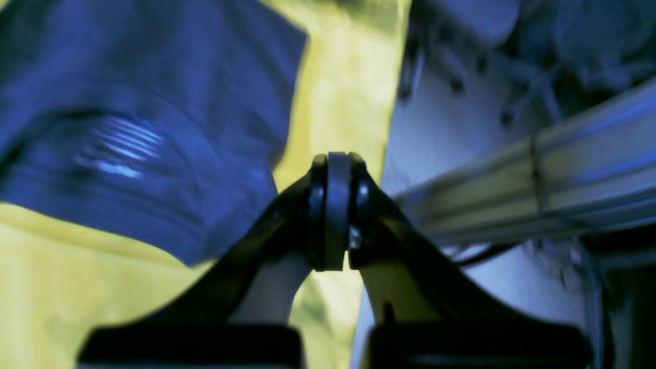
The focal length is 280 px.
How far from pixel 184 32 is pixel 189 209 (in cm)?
14.2

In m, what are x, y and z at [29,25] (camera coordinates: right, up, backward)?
(-0.203, 0.108, -0.180)

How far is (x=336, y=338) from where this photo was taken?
0.202 m

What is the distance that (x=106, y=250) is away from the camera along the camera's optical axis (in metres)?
0.167

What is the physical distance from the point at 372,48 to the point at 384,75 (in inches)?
1.33

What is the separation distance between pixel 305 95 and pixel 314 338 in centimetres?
19.9

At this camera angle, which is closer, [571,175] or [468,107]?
[571,175]

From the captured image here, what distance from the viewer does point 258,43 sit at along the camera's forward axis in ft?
0.790

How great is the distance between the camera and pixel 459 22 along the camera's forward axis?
0.912 m

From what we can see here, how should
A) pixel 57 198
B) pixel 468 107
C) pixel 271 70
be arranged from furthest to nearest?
pixel 468 107 > pixel 271 70 > pixel 57 198

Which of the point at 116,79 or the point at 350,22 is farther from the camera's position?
the point at 350,22

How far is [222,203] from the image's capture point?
191 mm

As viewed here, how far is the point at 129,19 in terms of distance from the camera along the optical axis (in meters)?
0.203

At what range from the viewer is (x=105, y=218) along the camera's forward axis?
16.9cm

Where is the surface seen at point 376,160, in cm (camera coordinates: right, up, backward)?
(4.0, 2.5, -25.9)

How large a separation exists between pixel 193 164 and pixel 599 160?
9.83 inches

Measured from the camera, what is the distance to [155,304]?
169 millimetres

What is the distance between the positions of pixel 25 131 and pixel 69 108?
26 millimetres

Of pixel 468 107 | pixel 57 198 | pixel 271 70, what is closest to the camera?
pixel 57 198

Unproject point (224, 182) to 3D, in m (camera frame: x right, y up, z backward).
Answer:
(-0.076, 0.004, -0.195)

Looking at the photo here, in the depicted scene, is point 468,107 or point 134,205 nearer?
point 134,205

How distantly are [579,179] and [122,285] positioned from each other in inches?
11.03

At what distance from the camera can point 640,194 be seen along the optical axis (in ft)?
0.455
